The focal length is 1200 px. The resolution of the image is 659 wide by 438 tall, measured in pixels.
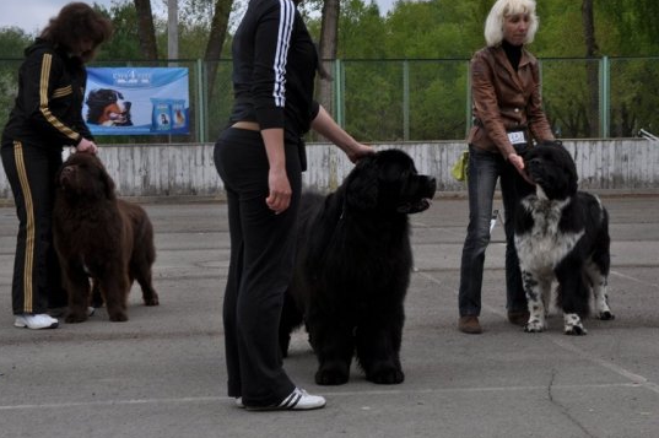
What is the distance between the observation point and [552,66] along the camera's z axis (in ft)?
92.8

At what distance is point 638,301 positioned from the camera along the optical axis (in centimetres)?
972

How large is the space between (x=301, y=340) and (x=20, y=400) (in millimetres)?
2268

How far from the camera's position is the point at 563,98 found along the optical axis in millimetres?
28728

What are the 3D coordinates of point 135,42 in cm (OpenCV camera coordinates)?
(-772, -704, 4792)

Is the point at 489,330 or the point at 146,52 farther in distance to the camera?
the point at 146,52

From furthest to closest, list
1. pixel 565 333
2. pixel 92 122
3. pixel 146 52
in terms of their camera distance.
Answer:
pixel 146 52
pixel 92 122
pixel 565 333

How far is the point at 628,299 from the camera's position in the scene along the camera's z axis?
980 cm

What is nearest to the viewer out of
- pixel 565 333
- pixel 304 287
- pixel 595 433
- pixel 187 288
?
pixel 595 433

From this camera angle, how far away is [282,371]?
5878 mm

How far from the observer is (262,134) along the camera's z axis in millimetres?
5455

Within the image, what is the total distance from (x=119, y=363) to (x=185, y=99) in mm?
19806

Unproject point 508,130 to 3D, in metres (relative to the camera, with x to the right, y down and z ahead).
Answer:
(1.25, -0.62, 8.37)

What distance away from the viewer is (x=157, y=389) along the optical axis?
6514mm

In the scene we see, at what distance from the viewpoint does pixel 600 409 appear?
18.9 feet

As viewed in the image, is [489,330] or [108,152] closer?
[489,330]

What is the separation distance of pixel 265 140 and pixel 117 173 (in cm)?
2191

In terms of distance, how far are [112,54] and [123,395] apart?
41.2 meters

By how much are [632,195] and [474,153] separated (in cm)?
1949

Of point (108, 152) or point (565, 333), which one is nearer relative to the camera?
point (565, 333)

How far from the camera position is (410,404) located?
5.97 meters

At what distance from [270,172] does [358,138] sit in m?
22.5

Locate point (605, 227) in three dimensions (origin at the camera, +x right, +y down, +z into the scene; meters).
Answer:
(2.01, 0.06, 8.68)
